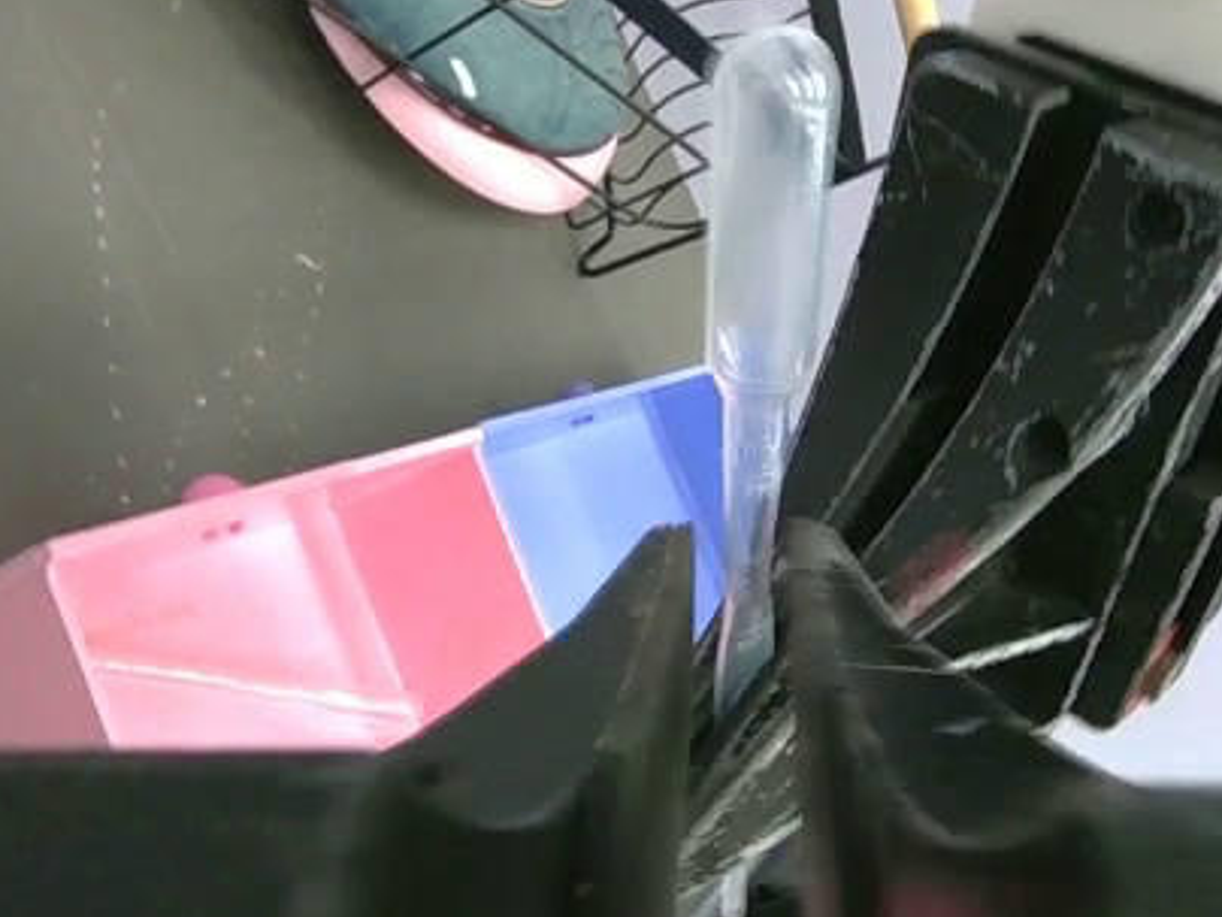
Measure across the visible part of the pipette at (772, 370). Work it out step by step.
Actual size ~ 1.1 cm
Edges: (710, 367), (812, 373)
Size in pixels = sqrt((812 - 710)**2 + (373 - 367)**2) = 102 px
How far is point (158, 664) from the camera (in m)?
0.34
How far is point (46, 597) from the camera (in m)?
0.26
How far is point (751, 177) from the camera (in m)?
0.11
